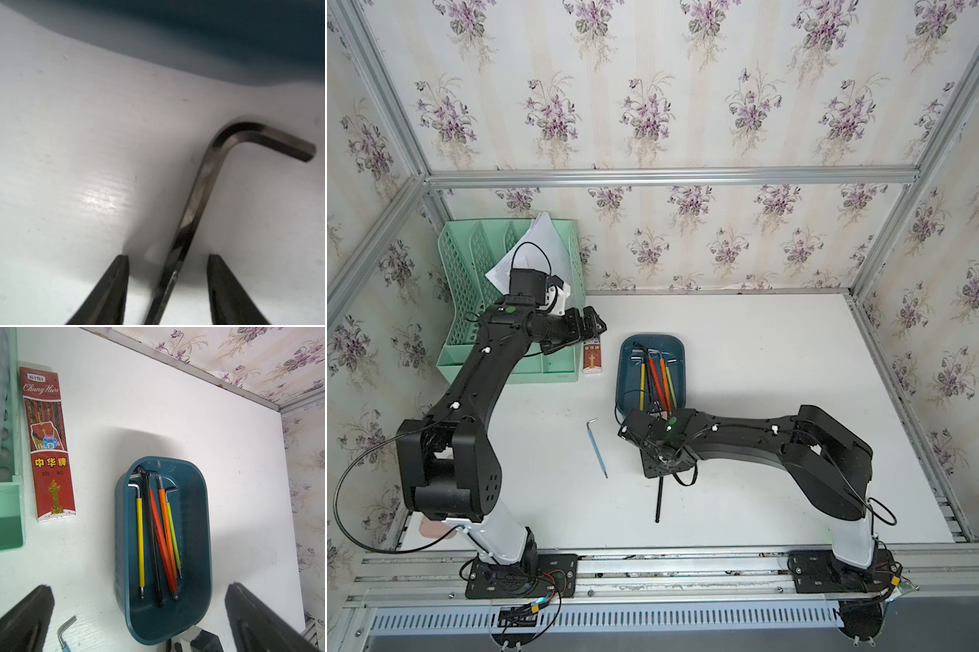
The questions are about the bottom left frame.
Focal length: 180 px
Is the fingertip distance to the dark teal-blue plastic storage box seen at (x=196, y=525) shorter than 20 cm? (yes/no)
No.
